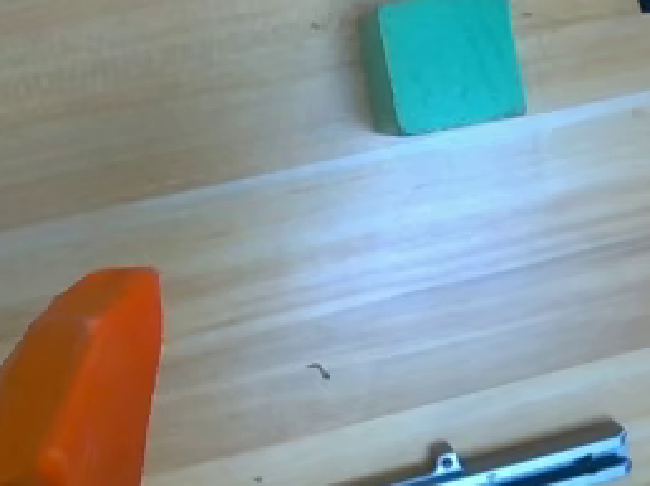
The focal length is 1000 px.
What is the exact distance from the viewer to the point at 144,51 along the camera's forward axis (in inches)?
12.73

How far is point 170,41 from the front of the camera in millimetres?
324

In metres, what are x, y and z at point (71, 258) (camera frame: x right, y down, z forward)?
(-0.082, 0.005, 0.329)

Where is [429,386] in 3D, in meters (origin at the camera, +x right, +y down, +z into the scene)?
(0.037, 0.050, 0.347)

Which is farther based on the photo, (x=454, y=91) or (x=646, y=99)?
(x=646, y=99)

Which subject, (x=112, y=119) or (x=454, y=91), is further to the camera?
(x=112, y=119)

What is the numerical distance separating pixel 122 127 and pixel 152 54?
2.6cm

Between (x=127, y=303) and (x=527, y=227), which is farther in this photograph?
(x=527, y=227)

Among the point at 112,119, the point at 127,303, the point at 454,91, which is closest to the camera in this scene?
the point at 127,303

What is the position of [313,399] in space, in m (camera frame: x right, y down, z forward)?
(-0.003, 0.054, 0.343)

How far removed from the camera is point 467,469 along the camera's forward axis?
1.135ft

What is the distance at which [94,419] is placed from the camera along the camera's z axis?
11.0cm

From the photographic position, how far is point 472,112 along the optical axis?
0.971 ft

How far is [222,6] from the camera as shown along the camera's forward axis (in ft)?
1.06

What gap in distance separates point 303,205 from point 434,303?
0.187 ft

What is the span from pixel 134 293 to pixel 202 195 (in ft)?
0.67

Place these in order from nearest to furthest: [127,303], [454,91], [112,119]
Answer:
[127,303] → [454,91] → [112,119]

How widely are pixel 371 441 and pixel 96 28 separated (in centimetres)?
16.6

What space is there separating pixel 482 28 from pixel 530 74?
51 mm

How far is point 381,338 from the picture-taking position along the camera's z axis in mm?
343

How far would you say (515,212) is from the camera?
0.34m

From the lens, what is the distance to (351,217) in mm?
337

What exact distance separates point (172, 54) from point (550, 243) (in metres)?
0.14
